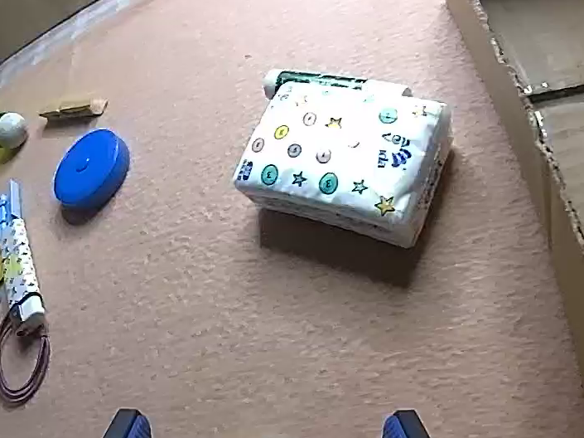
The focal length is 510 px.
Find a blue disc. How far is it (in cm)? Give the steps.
Position in the image: (94, 167)
Edges: (64, 207), (118, 136)
Span in pixels = √((118 − 64)² + (207 − 136)²) = 89 px
Real span ≈ 5.0 cm
Depth = focal length × real span ÷ span in pixels = 510 × 5.0 ÷ 89 = 28.7 cm
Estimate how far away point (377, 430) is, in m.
0.172
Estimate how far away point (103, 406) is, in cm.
22.7
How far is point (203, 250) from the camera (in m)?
0.231
